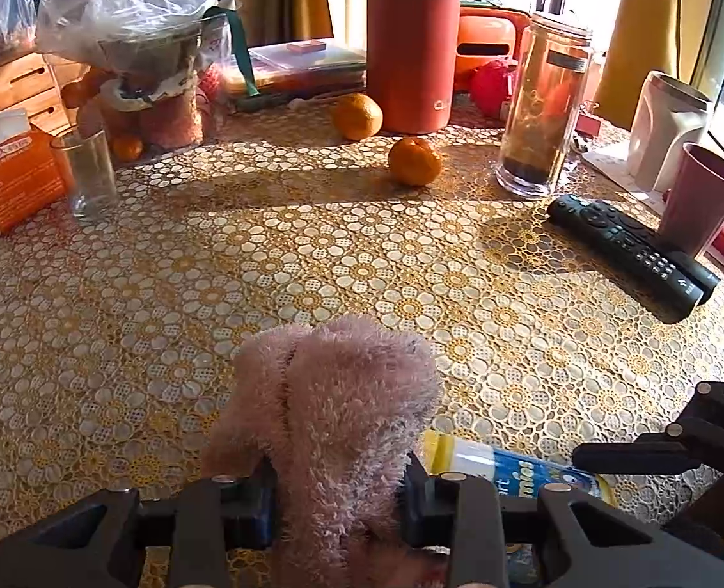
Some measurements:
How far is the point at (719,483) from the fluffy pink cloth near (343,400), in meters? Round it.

Approximately 0.29 m.

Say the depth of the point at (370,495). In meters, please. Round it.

Approximately 0.11 m.

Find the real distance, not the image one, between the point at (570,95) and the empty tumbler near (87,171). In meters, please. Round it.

Approximately 0.43 m.

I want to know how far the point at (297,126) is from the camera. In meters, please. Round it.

Approximately 0.53 m.

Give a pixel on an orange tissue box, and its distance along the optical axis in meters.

(3,178), 0.34 m

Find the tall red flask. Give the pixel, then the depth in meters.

(413,36), 0.45 m

